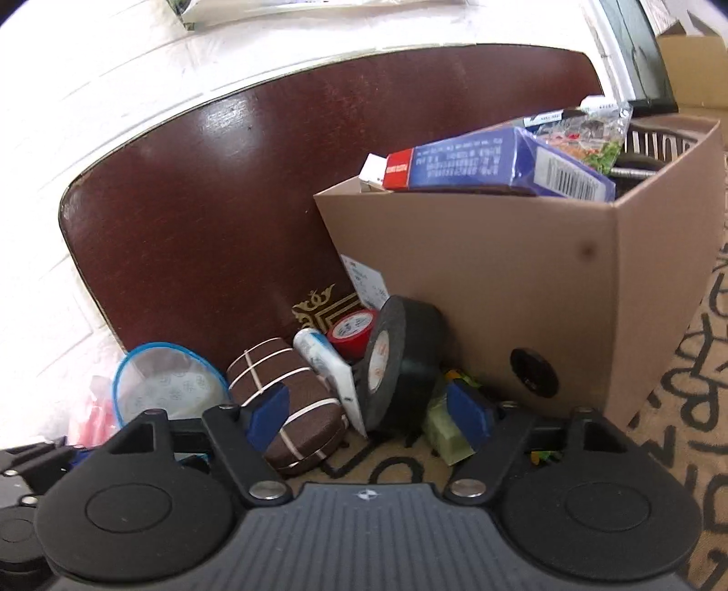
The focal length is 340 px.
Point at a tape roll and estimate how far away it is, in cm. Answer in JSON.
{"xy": [398, 376], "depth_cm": 14.4}
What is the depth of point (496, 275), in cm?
12.0
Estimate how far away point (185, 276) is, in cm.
25.6
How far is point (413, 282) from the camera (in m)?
0.193
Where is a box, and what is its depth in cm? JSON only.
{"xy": [590, 292], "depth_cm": 8.3}
